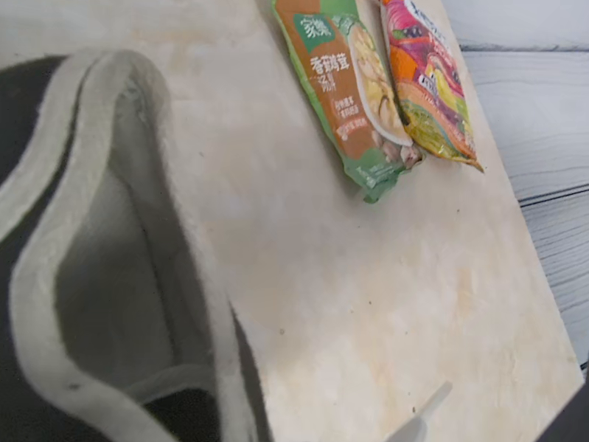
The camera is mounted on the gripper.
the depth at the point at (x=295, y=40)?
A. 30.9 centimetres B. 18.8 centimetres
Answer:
A. 30.9 centimetres
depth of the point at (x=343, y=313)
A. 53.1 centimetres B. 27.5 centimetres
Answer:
B. 27.5 centimetres
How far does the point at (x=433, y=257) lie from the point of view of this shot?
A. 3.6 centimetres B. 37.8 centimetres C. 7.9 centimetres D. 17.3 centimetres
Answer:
B. 37.8 centimetres
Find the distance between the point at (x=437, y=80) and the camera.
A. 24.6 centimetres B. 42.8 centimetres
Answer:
B. 42.8 centimetres
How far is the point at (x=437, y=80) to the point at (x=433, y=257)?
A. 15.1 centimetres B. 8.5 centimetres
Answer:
A. 15.1 centimetres
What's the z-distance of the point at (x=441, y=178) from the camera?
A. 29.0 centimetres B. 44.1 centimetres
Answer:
B. 44.1 centimetres
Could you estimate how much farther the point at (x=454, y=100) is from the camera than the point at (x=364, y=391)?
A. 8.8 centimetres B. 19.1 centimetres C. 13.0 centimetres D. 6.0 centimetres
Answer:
B. 19.1 centimetres
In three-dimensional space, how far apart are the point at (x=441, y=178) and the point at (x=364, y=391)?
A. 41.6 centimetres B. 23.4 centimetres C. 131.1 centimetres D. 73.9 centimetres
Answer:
B. 23.4 centimetres
